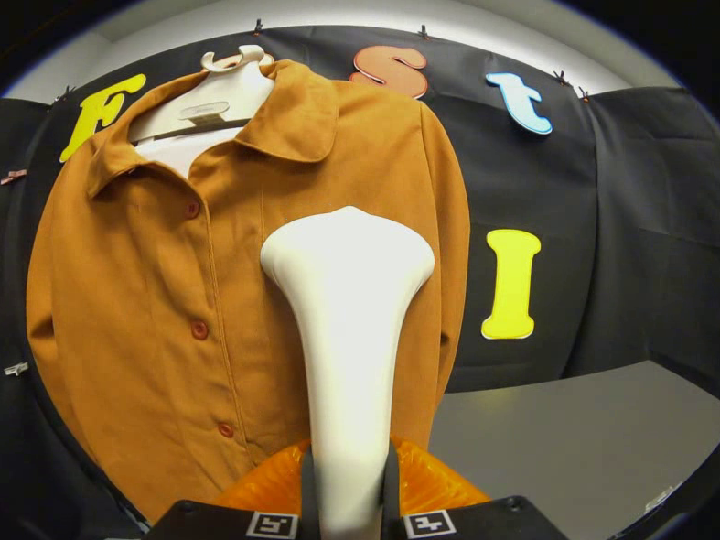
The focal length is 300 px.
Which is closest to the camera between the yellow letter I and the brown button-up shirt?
The brown button-up shirt
